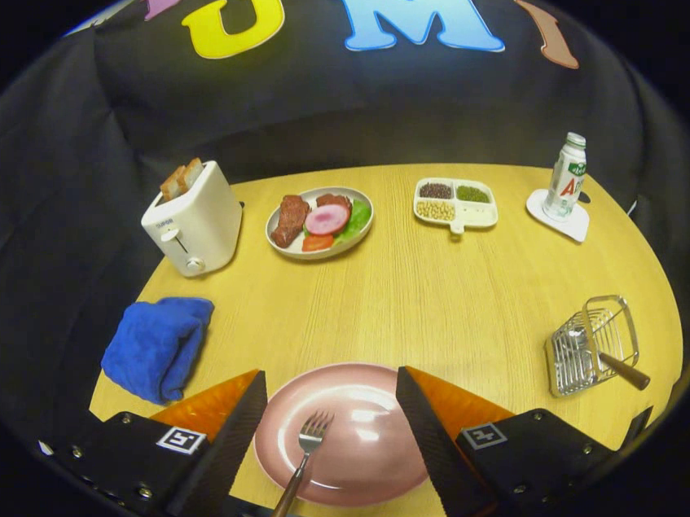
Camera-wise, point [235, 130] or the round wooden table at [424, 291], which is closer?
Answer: the round wooden table at [424, 291]
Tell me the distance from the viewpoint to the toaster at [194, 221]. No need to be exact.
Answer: 33 centimeters
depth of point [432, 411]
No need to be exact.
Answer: 9 centimeters
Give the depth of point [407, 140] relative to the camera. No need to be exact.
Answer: 51 centimeters
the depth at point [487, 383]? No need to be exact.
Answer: 22 centimeters
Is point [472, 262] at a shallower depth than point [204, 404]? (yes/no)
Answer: no
